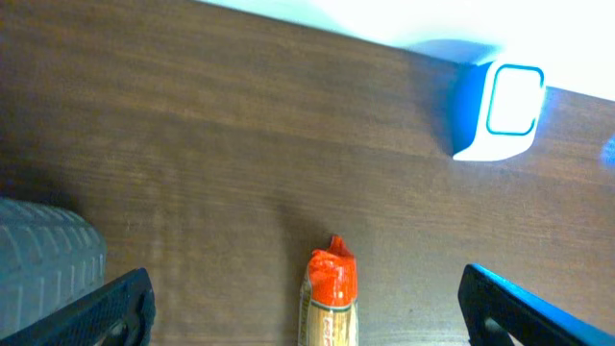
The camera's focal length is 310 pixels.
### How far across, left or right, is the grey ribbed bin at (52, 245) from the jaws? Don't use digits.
nineteen centimetres left

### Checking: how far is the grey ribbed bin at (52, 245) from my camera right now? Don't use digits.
twenty-three centimetres

